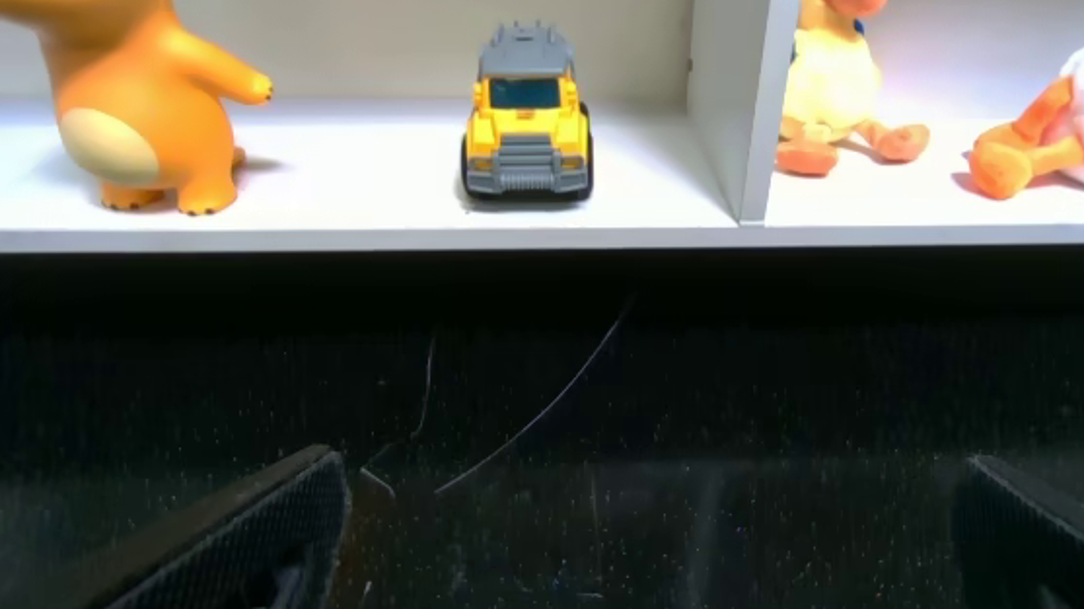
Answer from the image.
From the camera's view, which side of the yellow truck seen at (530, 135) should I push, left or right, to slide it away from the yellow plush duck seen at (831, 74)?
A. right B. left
A. right
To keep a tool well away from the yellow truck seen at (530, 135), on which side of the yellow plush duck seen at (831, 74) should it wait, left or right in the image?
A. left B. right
B. right
